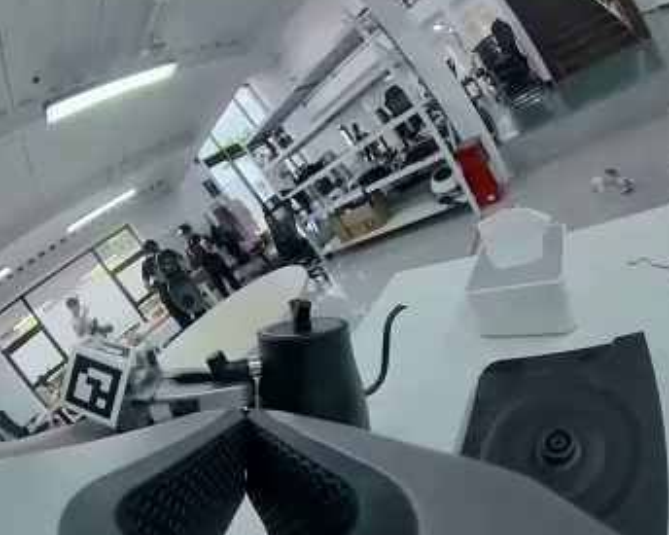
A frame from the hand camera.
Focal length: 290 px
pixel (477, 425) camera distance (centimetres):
27
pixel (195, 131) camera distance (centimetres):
385
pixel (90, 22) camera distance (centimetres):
115
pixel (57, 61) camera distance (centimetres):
117
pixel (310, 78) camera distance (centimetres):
264
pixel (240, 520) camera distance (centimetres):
29
